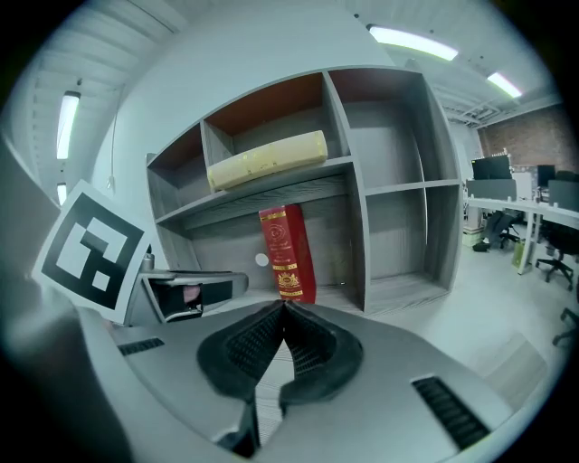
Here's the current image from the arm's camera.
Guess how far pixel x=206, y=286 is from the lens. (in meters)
0.104m
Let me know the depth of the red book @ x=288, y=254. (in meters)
0.234m
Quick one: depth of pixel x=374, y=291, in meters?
0.327m
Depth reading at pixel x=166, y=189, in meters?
0.405m
